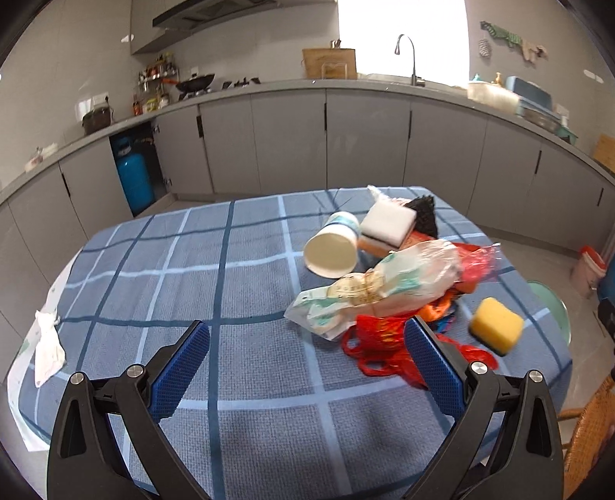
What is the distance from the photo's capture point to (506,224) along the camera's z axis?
3.540ft

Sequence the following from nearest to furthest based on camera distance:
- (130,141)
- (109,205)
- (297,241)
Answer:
(297,241) → (109,205) → (130,141)

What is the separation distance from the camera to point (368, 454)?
5.50 inches

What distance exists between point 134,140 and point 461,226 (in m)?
2.03

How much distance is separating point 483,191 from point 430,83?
0.83 meters

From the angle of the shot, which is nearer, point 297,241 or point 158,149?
point 297,241

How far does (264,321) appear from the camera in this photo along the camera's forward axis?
0.26 m

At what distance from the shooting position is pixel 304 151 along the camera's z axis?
1.23m

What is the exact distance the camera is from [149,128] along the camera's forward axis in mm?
1346

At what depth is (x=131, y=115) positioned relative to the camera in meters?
1.45

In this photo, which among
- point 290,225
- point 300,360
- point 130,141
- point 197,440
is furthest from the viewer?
point 130,141

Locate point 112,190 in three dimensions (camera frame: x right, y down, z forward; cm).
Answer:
(-123.8, -38.5, 111.1)

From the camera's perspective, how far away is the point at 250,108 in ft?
3.75

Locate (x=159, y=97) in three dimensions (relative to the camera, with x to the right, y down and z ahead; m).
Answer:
(-1.367, -1.427, 1.561)

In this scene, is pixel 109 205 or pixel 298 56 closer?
pixel 109 205

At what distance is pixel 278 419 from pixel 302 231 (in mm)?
287

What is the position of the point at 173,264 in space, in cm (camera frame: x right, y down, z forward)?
(-21.5, 2.3, 34.3)

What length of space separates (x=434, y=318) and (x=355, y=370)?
3.82 inches

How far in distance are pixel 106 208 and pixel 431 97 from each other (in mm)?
1920

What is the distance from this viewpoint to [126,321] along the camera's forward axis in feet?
0.81

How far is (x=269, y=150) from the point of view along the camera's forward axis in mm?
1279

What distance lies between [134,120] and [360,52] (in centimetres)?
159.9

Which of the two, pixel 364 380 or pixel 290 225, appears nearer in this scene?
pixel 364 380
